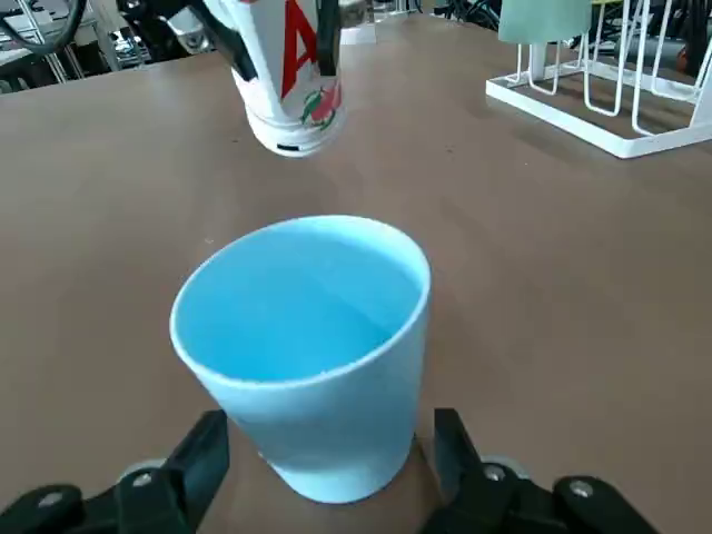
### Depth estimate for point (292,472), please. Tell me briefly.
Approximately 14.6 cm.

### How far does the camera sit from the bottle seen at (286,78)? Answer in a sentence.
That's 18.5 cm.

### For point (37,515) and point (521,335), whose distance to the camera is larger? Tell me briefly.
Farther: point (521,335)

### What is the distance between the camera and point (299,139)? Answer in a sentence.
It's roughly 21.4 cm from the lens.

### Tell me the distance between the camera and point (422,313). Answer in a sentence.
It's 12.2 cm away.

